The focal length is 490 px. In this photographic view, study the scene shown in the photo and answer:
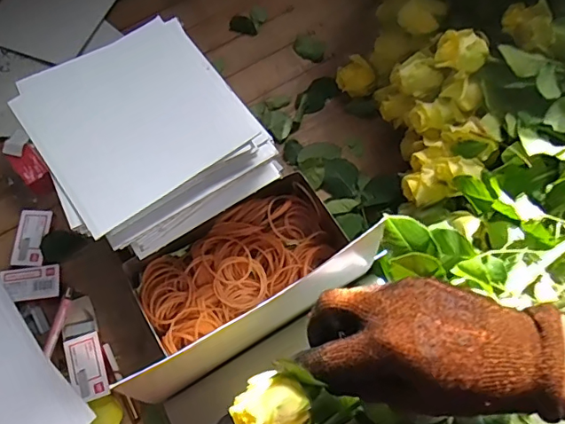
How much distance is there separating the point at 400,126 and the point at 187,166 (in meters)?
0.311

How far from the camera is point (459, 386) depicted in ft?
0.876

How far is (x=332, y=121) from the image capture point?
654 mm

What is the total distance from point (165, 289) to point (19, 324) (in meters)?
0.167

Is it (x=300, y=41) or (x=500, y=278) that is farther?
(x=300, y=41)

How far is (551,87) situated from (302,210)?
269 millimetres

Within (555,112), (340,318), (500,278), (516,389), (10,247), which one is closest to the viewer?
(516,389)

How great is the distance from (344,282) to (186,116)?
19.7 centimetres

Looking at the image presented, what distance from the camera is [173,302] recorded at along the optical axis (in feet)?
1.578

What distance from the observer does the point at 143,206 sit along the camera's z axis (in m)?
0.390

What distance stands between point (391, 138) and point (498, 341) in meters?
0.388

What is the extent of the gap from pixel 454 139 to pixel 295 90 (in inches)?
8.97

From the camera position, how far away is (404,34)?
597 mm

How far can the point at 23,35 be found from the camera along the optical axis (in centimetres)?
74.7

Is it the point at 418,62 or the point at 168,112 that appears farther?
the point at 418,62

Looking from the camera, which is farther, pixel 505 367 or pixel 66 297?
pixel 66 297

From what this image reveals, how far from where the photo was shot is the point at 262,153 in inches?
16.69

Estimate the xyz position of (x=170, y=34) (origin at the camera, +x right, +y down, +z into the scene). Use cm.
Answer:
(-10.3, -16.4, 44.8)

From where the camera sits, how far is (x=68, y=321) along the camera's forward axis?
52.6 cm

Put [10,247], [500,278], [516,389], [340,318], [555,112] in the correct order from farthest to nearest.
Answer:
[10,247], [555,112], [500,278], [340,318], [516,389]

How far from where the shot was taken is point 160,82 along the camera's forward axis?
1.425 feet

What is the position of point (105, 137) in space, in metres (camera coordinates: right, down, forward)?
(-0.151, -0.064, 0.409)

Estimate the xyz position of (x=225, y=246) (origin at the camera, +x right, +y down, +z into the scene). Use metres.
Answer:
(-0.061, 0.036, 0.519)
